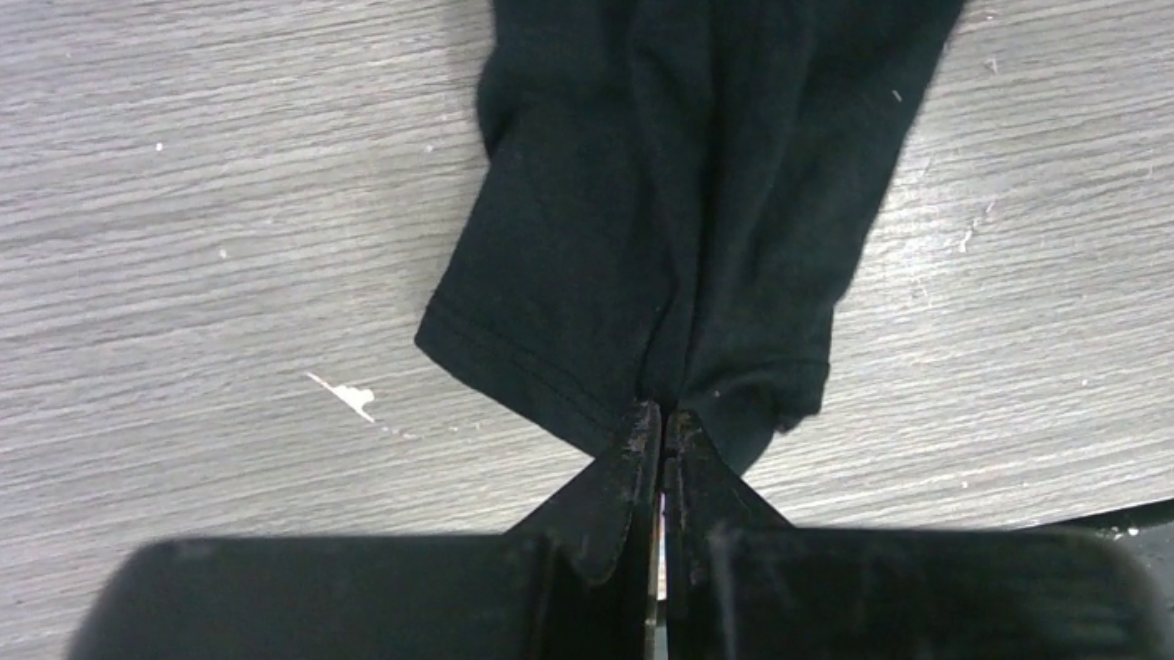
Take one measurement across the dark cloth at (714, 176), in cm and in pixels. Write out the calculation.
Physical span ≈ 11.2 cm
Opposite edges: (483, 134), (879, 206)
Apparent span = sqrt((879 - 483)^2 + (206 - 134)^2) = 402 px
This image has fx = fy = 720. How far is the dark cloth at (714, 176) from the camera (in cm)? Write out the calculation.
Depth = focal length * physical span / apparent span = 720 * 11.2 / 402 = 20.1 cm
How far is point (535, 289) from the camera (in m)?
0.201
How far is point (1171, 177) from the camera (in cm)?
21.9
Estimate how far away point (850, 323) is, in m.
0.226
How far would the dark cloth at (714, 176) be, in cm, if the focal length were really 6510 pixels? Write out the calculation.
Depth = focal length * physical span / apparent span = 6510 * 11.2 / 402 = 181.4 cm
